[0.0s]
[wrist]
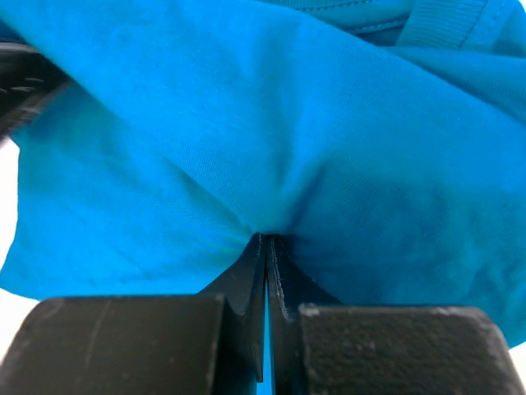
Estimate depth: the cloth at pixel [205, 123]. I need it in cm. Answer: The photo places the cloth at pixel [205, 123] at a depth of 11cm.
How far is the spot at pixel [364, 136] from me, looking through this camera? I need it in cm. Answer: The photo places the spot at pixel [364, 136] at a depth of 10cm.
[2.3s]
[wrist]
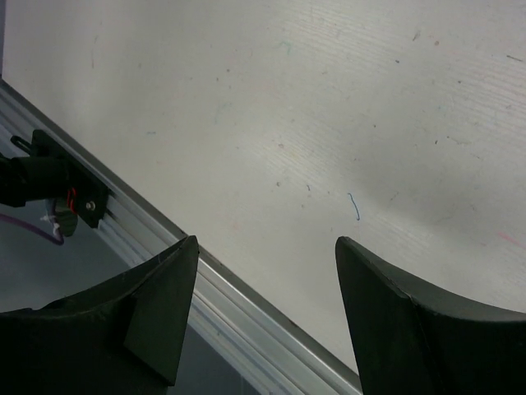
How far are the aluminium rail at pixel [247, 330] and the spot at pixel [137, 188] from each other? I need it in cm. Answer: In the real scene, the aluminium rail at pixel [247, 330] and the spot at pixel [137, 188] are separated by 23cm, point to point.
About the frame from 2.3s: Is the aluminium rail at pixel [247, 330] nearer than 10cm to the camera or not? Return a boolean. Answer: False
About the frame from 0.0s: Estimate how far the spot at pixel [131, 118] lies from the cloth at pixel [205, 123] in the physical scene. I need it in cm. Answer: Measured point to point, the cloth at pixel [205, 123] and the spot at pixel [131, 118] are 3cm apart.
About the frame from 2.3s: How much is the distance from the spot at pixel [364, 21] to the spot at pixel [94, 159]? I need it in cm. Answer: The 3D distance between the spot at pixel [364, 21] and the spot at pixel [94, 159] comes to 40cm.
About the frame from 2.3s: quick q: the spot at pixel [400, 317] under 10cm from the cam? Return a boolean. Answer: True
